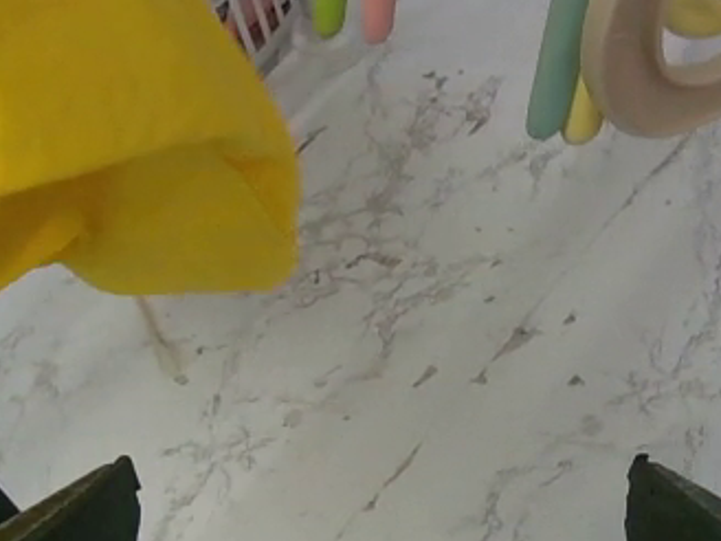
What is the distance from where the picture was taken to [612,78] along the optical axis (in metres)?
0.180

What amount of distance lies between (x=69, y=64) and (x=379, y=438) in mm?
371

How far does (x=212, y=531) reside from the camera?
54.1 centimetres

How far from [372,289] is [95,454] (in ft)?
0.739

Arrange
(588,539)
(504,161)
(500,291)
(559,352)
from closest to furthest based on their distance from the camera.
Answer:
1. (588,539)
2. (559,352)
3. (500,291)
4. (504,161)

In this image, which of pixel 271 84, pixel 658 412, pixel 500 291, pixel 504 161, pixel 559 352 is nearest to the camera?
pixel 658 412

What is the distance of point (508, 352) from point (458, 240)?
100mm

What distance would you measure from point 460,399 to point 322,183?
0.220 metres

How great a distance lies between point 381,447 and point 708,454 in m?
0.200

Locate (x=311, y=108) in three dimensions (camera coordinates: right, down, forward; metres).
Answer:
(-0.040, -0.131, 0.731)

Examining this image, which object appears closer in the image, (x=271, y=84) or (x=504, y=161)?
(x=504, y=161)

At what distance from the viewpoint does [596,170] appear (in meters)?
0.628

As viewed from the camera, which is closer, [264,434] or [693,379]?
[693,379]

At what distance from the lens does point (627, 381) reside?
1.741 feet

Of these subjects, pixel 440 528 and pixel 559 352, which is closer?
pixel 440 528

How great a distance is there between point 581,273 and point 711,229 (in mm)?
92

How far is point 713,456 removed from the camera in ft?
1.611

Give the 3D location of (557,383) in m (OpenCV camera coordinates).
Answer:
(0.126, 0.073, 0.541)

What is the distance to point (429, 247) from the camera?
0.624 m

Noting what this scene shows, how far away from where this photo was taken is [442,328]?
58.3 centimetres

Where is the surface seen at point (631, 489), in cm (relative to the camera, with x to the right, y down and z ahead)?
(4.7, 3.8, 14.3)

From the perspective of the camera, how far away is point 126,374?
2.050ft

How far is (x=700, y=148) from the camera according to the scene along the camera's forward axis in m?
0.616
